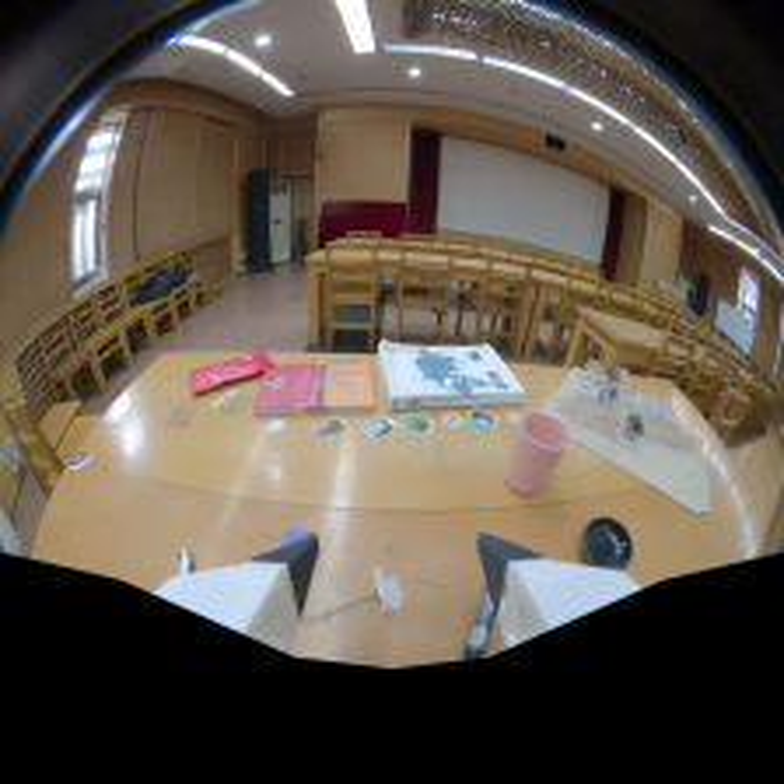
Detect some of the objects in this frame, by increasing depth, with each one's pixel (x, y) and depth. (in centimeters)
white flower: [386, 589]; 28.9 cm
pink cup: [540, 442]; 41.8 cm
small sticker: [180, 418]; 50.1 cm
small sticker: [330, 428]; 51.5 cm
small sticker: [376, 428]; 52.4 cm
small sticker: [418, 425]; 53.6 cm
small sticker: [484, 418]; 56.3 cm
red and orange book: [330, 383]; 60.6 cm
white book: [414, 376]; 61.1 cm
red packet: [218, 376]; 61.7 cm
wooden chair: [351, 271]; 210.8 cm
wooden chair: [404, 281]; 240.9 cm
wooden chair: [498, 299]; 244.4 cm

